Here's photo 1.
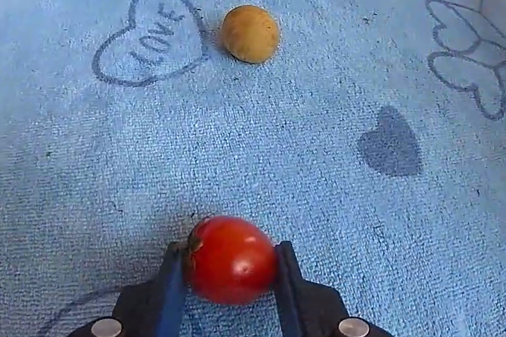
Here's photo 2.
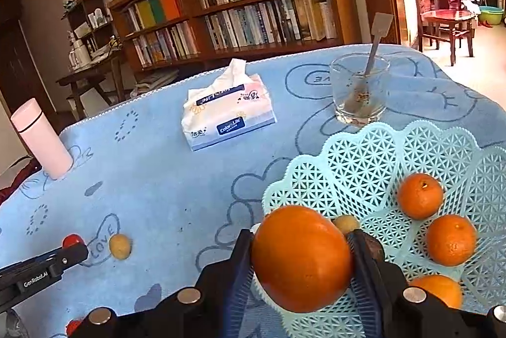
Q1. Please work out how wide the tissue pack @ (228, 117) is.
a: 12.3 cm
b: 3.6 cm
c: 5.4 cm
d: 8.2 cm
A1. a: 12.3 cm

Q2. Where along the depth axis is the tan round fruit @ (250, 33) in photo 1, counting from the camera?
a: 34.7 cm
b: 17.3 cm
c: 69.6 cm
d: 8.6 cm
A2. b: 17.3 cm

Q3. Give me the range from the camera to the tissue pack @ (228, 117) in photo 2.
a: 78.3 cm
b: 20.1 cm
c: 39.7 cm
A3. c: 39.7 cm

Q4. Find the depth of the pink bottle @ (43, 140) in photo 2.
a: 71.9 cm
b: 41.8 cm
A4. b: 41.8 cm

